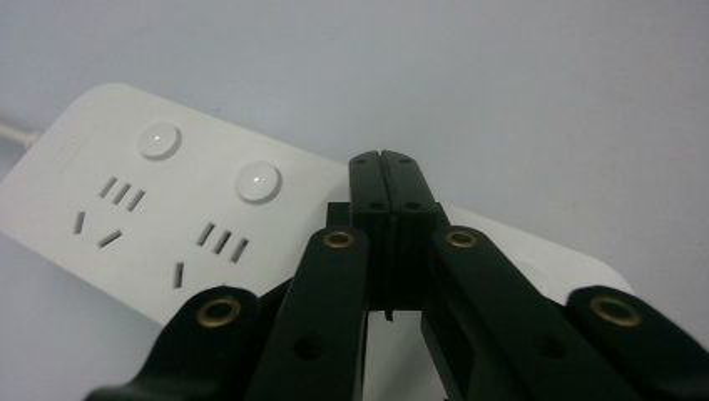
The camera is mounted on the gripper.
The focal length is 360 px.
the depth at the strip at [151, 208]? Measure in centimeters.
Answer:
12.0 centimeters.
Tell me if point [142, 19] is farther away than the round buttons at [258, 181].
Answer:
Yes.
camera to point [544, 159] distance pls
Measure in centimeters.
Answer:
14.6 centimeters.
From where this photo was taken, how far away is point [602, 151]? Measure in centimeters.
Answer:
14.6 centimeters.
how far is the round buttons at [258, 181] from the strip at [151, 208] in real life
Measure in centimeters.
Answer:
3.7 centimeters.
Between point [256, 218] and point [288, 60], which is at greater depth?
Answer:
Point [288, 60].
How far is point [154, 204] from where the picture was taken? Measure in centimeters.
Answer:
12.0 centimeters.
